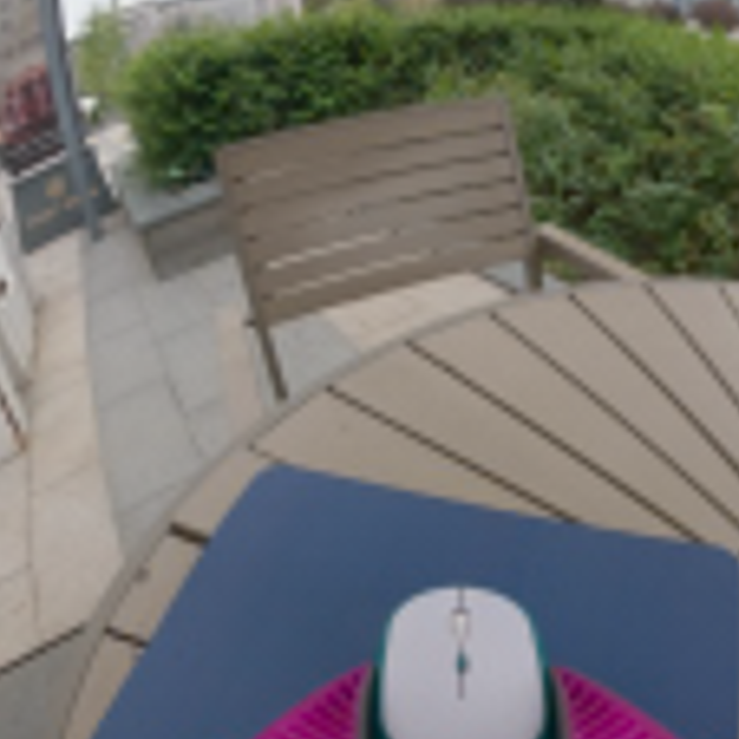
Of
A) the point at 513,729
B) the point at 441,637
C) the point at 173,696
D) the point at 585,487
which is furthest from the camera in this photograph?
the point at 585,487

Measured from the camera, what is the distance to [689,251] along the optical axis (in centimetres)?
168.5

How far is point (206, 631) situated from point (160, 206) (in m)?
2.87

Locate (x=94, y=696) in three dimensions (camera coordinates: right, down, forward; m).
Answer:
(-0.139, 0.146, 0.216)

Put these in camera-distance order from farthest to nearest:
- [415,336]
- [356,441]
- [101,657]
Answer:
1. [415,336]
2. [356,441]
3. [101,657]

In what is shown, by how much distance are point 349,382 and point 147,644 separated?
0.22 m

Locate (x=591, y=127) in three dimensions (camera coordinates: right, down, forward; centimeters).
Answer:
(87.9, -105.6, 213.6)

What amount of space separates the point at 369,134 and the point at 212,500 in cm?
67.3

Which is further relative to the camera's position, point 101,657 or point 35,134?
point 35,134

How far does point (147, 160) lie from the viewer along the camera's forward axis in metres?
2.81

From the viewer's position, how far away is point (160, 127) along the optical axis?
2669 mm

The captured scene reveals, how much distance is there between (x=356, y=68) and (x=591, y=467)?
325.1 cm

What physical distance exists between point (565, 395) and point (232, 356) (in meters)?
0.48

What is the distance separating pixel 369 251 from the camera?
854 mm

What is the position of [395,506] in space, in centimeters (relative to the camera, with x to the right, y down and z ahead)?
(1.2, 6.9, 28.4)

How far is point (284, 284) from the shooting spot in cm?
83.4

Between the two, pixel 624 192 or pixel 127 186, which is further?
pixel 127 186

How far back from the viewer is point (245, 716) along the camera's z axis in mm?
201

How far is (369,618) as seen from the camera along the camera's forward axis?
23.2 cm

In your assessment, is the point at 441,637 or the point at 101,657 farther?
the point at 101,657

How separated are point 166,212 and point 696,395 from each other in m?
2.72

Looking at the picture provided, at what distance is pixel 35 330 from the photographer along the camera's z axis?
264.5 centimetres

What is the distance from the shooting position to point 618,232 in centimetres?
198.4
